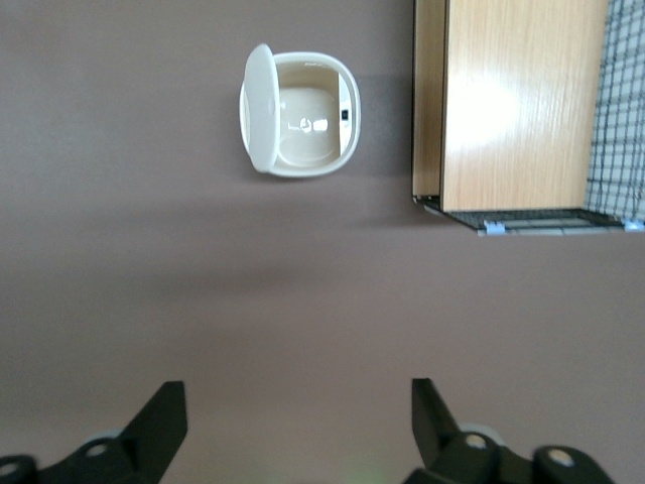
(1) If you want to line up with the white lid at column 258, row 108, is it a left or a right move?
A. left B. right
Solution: A.
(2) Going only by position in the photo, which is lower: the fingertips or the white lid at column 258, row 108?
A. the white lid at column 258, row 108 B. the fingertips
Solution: B.
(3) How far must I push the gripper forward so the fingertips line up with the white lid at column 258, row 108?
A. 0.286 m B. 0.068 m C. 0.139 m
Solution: A.
